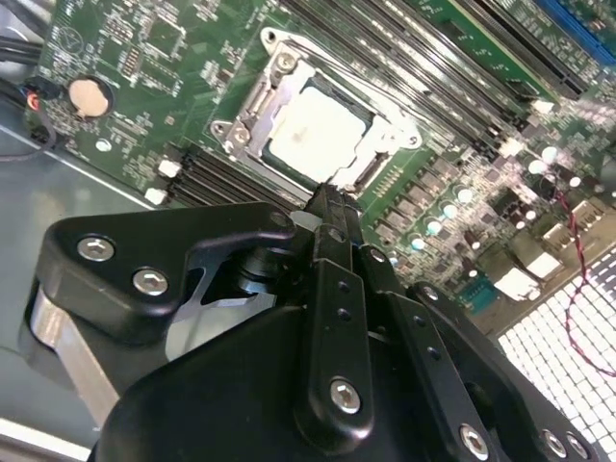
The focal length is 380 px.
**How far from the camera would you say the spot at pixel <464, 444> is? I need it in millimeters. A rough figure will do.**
63

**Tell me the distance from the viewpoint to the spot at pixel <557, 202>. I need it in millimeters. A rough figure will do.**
231

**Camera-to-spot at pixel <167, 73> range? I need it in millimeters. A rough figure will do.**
202

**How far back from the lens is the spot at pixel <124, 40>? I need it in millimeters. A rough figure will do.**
194

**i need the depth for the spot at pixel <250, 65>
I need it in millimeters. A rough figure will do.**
199

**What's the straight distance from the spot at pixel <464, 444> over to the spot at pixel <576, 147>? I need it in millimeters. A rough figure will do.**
216

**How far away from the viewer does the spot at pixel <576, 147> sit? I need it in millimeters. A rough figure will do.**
216

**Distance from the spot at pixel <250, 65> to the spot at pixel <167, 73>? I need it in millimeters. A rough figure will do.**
45

